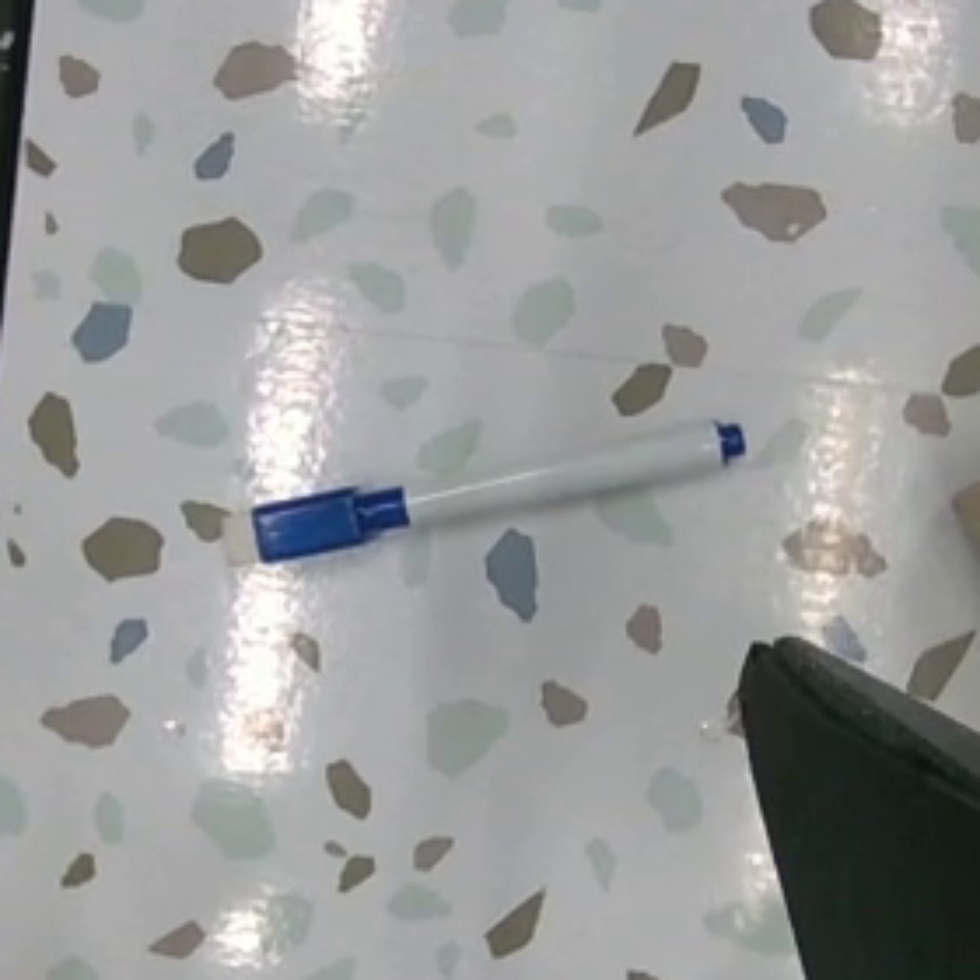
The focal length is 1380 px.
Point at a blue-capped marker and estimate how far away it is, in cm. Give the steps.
Position in the image: (292, 530)
Edge pixels: (224, 543), (742, 439)
Size in the image = √((742 − 224)² + (543 − 439)²) = 528 px
Physical size ≈ 11.4 cm
Depth = focal length × physical size / size in the image = 1380 × 11.4 / 528 = 29.8 cm
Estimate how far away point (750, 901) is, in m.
0.295
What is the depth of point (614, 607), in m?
0.297
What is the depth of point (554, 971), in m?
0.303
